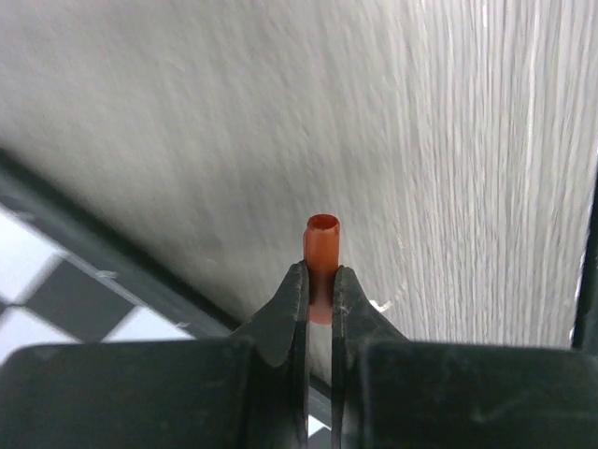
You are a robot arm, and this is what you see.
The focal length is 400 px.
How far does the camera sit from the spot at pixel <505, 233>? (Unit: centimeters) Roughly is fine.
That's 17 cm.

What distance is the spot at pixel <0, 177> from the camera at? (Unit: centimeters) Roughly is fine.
Estimated at 15 cm.

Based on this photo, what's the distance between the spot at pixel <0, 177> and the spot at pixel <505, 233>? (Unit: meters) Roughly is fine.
Estimated: 0.20 m.

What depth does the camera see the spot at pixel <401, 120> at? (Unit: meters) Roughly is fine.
About 0.15 m.

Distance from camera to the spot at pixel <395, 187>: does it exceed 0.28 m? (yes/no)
no

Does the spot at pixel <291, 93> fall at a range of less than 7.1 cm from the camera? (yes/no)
no

